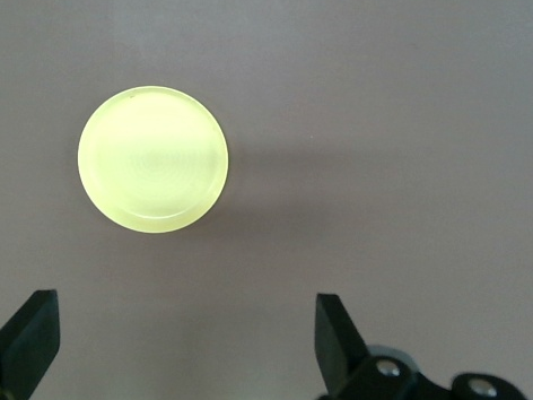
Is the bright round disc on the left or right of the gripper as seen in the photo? left
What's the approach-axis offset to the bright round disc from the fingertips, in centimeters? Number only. 39.4
